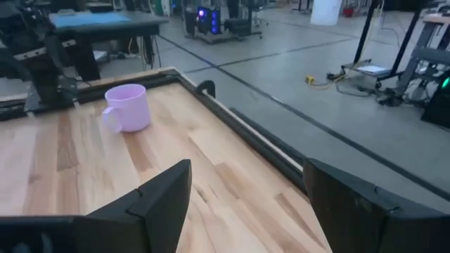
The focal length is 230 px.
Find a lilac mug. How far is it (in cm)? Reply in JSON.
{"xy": [125, 114], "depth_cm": 49.7}
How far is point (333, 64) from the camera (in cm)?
347.3
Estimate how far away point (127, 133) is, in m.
0.534
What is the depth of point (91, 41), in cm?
94.2
